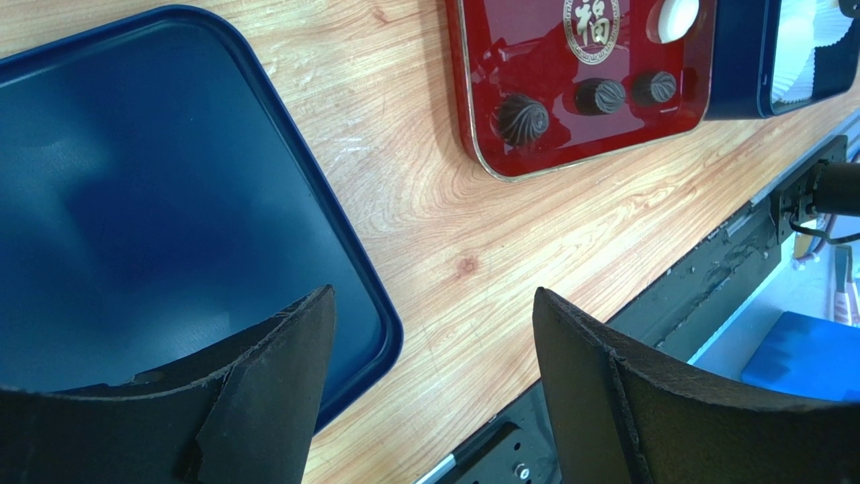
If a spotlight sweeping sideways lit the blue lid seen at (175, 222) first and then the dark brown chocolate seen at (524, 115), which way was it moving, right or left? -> right
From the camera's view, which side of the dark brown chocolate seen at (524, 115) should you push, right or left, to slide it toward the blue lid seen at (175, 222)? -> right
